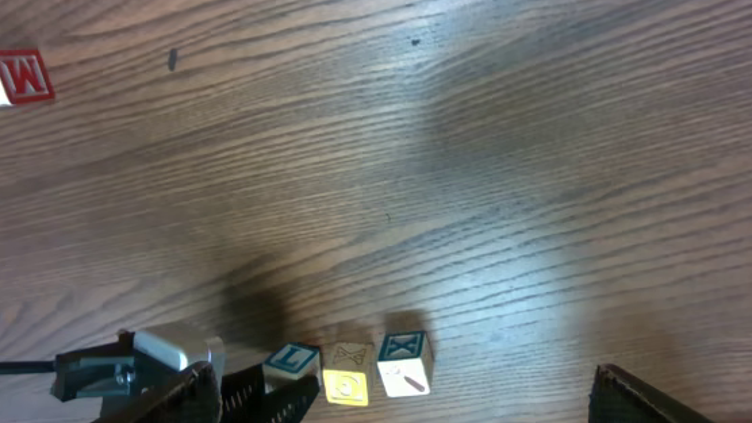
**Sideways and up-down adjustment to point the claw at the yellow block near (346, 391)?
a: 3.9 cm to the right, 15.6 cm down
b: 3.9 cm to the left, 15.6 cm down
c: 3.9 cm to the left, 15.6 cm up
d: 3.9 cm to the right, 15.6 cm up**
b: 3.9 cm to the left, 15.6 cm down

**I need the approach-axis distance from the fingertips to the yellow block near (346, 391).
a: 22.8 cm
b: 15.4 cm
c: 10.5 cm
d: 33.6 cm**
b: 15.4 cm

